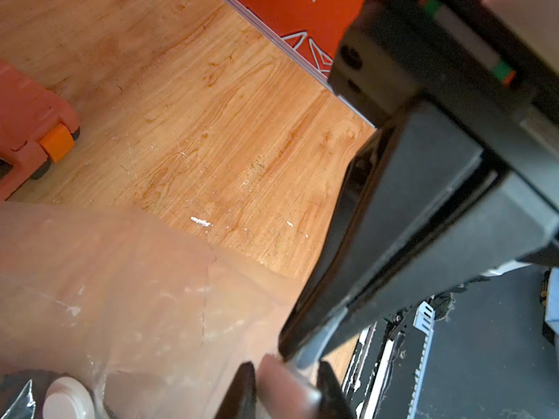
Q: What depth would a depth sensor at the camera report for point column 314, row 193? Measure in metres.
A: 0.514 m from the camera.
Q: Tell me how far into the scene point column 301, row 375 sits, measured from the camera. Measure in metres.
A: Its depth is about 0.089 m.
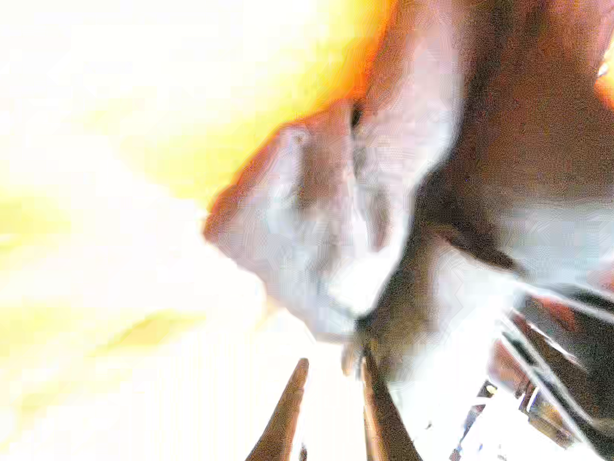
Q: What depth would a depth sensor at the camera report for point column 79, row 389? Measure in metres.
A: 0.072 m from the camera.
Q: Tell me how far into the scene point column 573, row 402 sits, measured from the camera. Measure in metres.
A: Its depth is about 0.122 m.
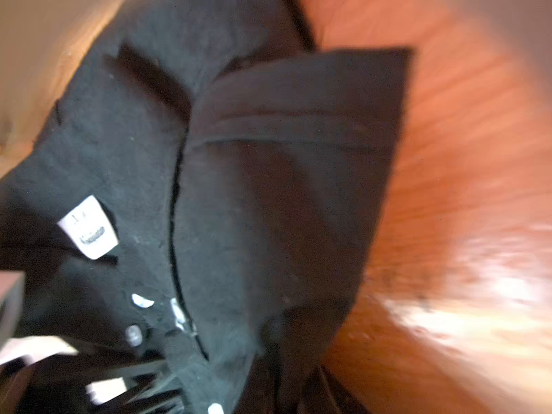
Q: What depth would a depth sensor at the camera report for point column 281, row 319? Measure in metres.
A: 0.088 m from the camera.
Q: Tell me how far into the scene point column 505, row 356 sits, measured from the camera. Measure in metres.
A: Its depth is about 0.080 m.
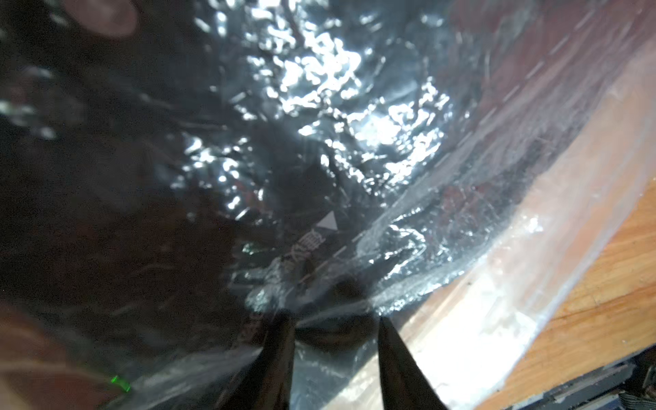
Q: What depth would a depth sensor at the camera report for point column 343, row 379? Measure in metres.
A: 0.113 m from the camera.
Q: Tell me how far into the scene point column 594, row 245 sits, measured from the camera. Measure in metres.
A: Its depth is about 0.157 m.
